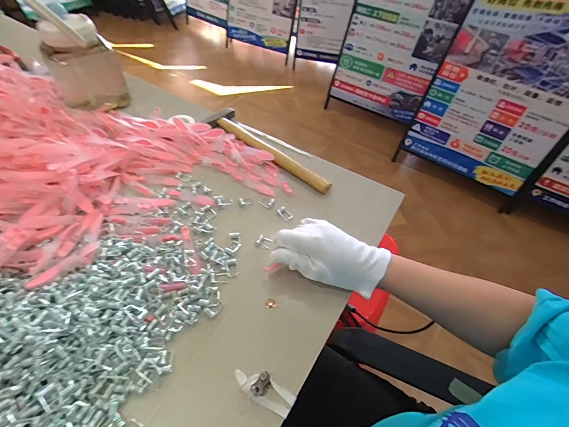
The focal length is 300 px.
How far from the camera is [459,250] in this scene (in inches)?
54.66

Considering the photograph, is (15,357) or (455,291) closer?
(15,357)

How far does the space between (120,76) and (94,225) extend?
1.117ft

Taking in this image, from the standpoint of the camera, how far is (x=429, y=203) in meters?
1.601

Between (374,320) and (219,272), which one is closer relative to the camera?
(219,272)

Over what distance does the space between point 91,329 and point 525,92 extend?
1908 mm

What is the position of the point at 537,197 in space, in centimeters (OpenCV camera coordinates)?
(124.6, -7.7, 146.2)

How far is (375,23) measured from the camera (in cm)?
174.1

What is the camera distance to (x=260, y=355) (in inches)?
12.38

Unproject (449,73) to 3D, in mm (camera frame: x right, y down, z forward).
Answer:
(832, -709, 1498)

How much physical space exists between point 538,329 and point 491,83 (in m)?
1.558

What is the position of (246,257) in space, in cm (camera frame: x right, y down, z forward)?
(-4.9, 5.7, 38.7)

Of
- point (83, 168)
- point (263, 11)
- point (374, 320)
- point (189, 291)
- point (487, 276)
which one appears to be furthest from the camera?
point (263, 11)

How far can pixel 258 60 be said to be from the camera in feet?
8.335

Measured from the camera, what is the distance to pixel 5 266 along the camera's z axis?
33.3 cm

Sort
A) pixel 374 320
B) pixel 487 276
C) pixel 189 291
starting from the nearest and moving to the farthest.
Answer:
pixel 189 291 → pixel 374 320 → pixel 487 276

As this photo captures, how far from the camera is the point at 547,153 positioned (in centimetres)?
143.4

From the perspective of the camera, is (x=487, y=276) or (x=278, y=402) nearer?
(x=278, y=402)

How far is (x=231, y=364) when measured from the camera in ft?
1.006

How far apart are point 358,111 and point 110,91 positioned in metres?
1.642

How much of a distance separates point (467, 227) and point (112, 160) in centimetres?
157.8

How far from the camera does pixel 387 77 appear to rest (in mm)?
1803

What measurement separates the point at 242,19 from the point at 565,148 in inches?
91.86
